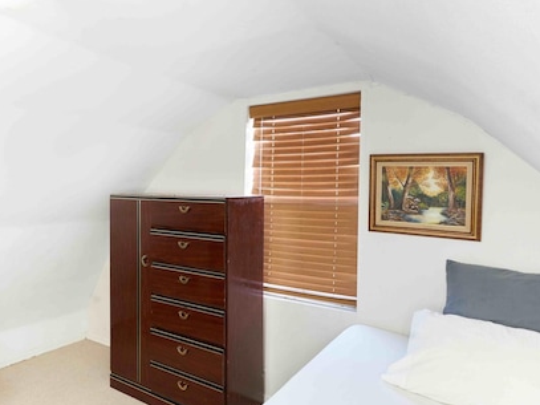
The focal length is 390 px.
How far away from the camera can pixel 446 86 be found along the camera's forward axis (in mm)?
1565

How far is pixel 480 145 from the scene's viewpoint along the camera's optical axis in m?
1.97

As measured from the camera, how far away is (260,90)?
93.3 inches

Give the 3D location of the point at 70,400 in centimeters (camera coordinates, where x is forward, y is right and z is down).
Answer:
(239, -130, 128)

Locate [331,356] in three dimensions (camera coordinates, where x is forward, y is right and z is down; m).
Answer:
(1.83, 0.27, 0.71)

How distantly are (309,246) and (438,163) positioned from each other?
0.86 meters

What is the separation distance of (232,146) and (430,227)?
50.5 inches

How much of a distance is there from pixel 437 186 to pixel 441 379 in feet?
3.05

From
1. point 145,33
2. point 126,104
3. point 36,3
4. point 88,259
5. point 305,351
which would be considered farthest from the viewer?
point 88,259

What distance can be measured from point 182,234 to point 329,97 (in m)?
1.18

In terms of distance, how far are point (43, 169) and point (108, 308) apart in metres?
1.63

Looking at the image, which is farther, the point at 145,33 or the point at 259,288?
the point at 259,288

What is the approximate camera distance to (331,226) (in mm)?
2381

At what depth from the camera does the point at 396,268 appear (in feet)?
7.15

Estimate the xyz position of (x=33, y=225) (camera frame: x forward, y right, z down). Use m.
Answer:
(2.38, -1.56, 0.15)

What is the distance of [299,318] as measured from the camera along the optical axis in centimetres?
241

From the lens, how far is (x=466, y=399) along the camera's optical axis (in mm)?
1467

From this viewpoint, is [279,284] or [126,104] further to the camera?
[279,284]

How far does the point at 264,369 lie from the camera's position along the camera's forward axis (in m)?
2.50

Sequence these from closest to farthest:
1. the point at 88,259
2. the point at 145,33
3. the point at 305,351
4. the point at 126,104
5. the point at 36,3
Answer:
the point at 36,3 < the point at 145,33 < the point at 126,104 < the point at 305,351 < the point at 88,259

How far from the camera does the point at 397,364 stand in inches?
64.8

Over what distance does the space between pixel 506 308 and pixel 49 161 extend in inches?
93.1

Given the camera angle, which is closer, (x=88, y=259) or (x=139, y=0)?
(x=139, y=0)
